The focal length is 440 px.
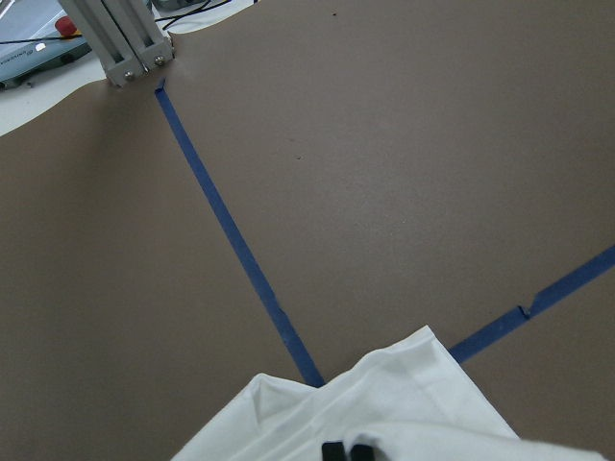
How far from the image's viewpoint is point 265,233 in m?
0.314

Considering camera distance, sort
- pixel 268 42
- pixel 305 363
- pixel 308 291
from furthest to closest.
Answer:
1. pixel 268 42
2. pixel 308 291
3. pixel 305 363

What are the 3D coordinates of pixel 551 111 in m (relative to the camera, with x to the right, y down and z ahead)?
(0.179, -0.087, 0.328)

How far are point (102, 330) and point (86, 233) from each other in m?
0.085

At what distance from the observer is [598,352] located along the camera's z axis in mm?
239

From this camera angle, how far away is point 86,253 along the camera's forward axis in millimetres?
332

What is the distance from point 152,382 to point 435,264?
190mm

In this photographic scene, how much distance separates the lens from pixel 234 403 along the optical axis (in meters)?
0.251

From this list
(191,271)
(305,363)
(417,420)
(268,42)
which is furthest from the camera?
(268,42)

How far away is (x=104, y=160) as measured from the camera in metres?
0.380

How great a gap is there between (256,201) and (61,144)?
0.668 ft

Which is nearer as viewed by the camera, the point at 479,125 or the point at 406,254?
the point at 406,254

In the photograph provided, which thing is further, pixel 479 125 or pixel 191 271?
pixel 479 125

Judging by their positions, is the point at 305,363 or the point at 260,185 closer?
the point at 305,363

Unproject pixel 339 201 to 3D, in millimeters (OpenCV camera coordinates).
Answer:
(22, -20, 318)

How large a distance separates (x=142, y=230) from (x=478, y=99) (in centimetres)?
27.7

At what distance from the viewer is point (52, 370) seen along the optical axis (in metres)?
0.287

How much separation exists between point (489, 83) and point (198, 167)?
242 millimetres

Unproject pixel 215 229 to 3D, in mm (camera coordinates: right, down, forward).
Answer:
(-68, 0, 324)

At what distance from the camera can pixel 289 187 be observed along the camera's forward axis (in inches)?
13.08

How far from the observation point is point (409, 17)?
0.411 m

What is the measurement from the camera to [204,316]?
0.950 ft

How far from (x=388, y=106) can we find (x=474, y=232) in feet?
0.430
